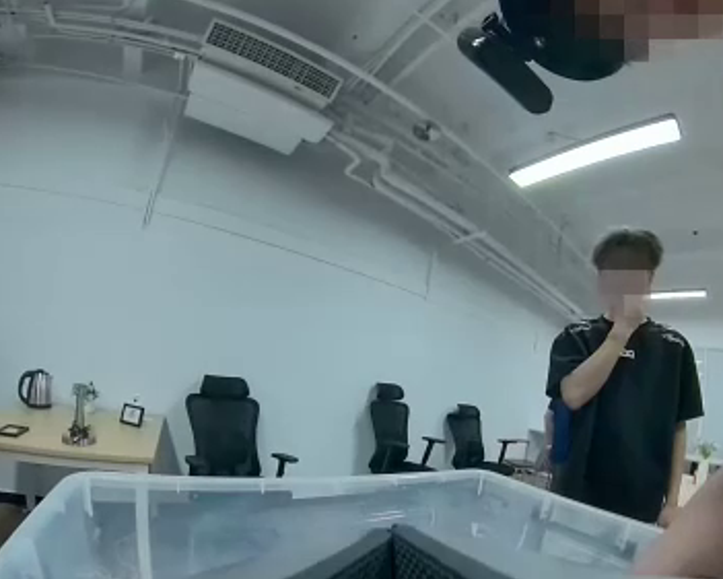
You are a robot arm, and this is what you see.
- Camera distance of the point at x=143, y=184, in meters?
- ~2.090 m
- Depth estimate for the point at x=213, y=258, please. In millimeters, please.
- ~2297 mm
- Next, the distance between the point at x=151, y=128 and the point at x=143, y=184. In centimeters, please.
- ~47.2 cm
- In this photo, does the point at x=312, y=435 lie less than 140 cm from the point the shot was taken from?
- no
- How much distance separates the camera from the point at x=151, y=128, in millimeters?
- ~2161 mm
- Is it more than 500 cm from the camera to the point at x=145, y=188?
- no
